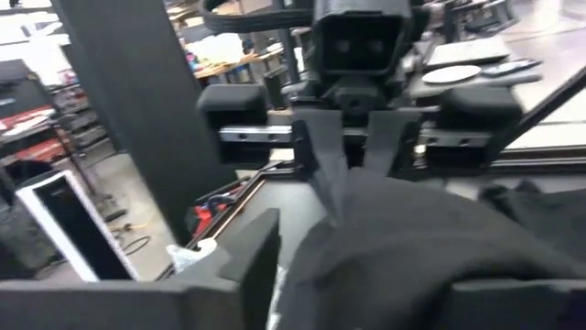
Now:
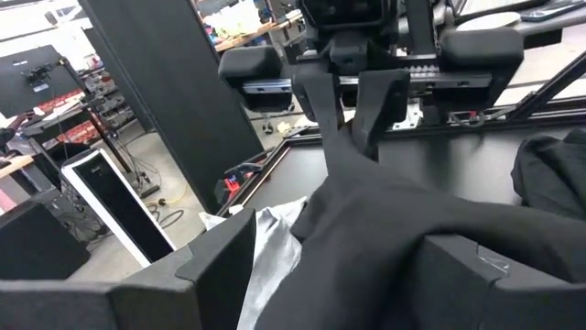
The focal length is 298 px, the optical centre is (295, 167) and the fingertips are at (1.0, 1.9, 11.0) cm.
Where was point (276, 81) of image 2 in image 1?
[262, 127]
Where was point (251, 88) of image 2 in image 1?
[231, 133]
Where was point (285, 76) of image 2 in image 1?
[272, 123]
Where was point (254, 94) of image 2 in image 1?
[232, 143]
